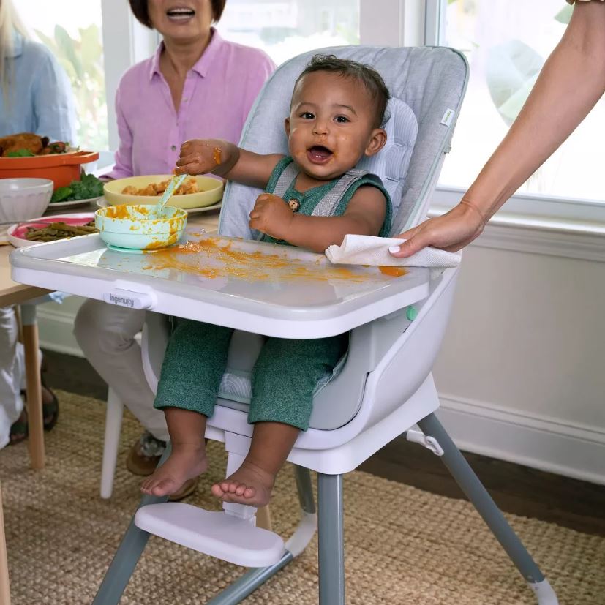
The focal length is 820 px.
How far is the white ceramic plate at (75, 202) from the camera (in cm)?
165.3
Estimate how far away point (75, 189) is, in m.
1.684
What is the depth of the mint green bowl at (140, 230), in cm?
115.7
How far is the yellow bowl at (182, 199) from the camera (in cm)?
161.0
